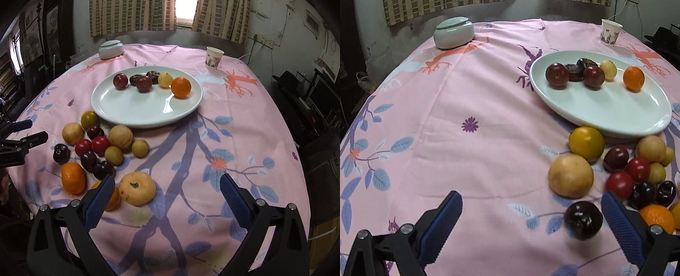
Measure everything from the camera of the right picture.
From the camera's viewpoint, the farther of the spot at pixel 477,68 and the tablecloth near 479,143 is the spot at pixel 477,68.
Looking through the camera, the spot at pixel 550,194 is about seventeen centimetres away.
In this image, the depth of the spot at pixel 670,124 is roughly twenty-two centimetres.
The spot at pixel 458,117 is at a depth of twenty-six centimetres.
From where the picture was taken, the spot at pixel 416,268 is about five centimetres away.
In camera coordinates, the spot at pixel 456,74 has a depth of thirty-six centimetres.
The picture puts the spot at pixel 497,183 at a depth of nineteen centimetres.
